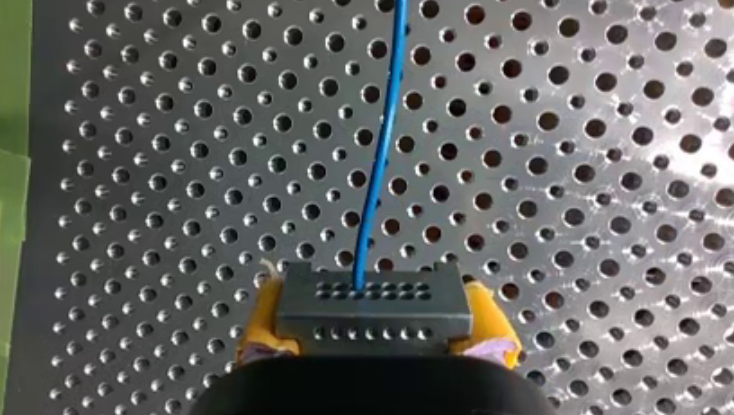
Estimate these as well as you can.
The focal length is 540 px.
Operator: What distance separates the dark grey connector @ (375, 302) from the camera?
[1] 51 mm [2] 111 mm
Robot: [2] 111 mm
Operator: Which is farther away in this picture, the point at (15, 166) or the point at (511, 97)?
[1] the point at (511, 97) [2] the point at (15, 166)
Robot: [2] the point at (15, 166)
Operator: Please tell me the depth of the point at (537, 225) as seen from the camera.
[1] 249 mm [2] 60 mm [3] 97 mm [4] 155 mm
Robot: [1] 249 mm
Operator: From the camera's point of view, which is nearer: the point at (89, 229) or the point at (619, 216)?
[1] the point at (619, 216) [2] the point at (89, 229)
Robot: [1] the point at (619, 216)
Operator: Estimate depth: the point at (567, 318).
[1] 872 mm [2] 254 mm [3] 470 mm [4] 137 mm
Robot: [2] 254 mm
Operator: Depth of the point at (614, 342) from the viewer?
[1] 252 mm [2] 475 mm [3] 134 mm
Robot: [1] 252 mm
